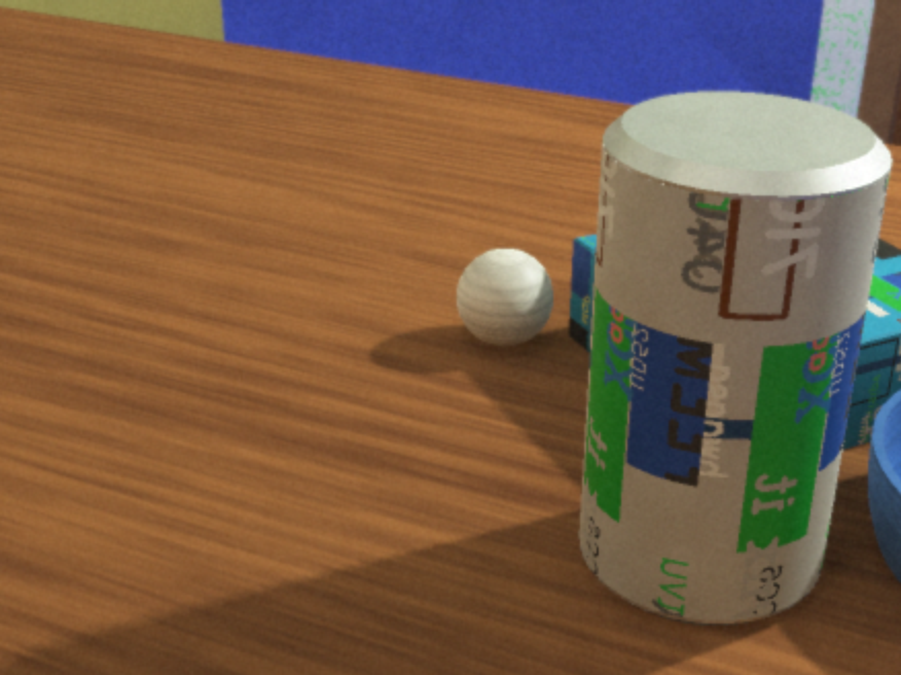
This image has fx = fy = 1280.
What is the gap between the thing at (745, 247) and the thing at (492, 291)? 0.088 metres.
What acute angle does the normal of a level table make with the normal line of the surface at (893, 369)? 90°.
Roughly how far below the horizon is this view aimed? 27°.
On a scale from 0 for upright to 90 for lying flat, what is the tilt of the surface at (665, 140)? 90°.
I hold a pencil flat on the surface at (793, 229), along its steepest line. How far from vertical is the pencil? 0°.
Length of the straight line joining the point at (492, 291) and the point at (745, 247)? 0.175 metres.
